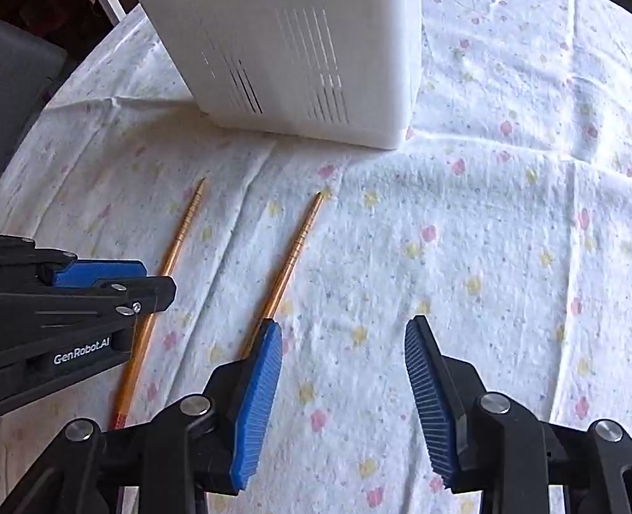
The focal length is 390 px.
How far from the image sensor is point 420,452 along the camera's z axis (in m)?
0.149

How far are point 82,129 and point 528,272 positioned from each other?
0.358 m

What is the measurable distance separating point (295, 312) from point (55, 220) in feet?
0.683

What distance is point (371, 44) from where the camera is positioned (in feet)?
0.483

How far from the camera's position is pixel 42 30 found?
126.6cm

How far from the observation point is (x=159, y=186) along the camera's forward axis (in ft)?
0.785

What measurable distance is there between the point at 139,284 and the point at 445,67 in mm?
232

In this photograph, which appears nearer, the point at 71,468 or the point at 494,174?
the point at 71,468

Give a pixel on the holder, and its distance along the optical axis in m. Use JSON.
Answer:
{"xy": [291, 6], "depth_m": 0.140}

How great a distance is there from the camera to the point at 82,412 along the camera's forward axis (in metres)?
0.187

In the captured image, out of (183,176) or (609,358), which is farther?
(183,176)

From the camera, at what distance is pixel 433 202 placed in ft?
0.645

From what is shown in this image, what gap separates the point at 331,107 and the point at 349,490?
184mm

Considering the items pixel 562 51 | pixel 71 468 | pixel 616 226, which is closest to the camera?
pixel 71 468

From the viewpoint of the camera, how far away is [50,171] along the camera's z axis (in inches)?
11.09

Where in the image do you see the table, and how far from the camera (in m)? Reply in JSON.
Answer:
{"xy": [565, 230], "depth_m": 0.173}

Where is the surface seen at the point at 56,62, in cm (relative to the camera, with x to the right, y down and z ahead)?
(-7.3, -5.2, 8.1)

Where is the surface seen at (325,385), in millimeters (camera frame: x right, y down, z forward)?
(4, 57, 170)

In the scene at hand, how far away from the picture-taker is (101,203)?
9.74 inches
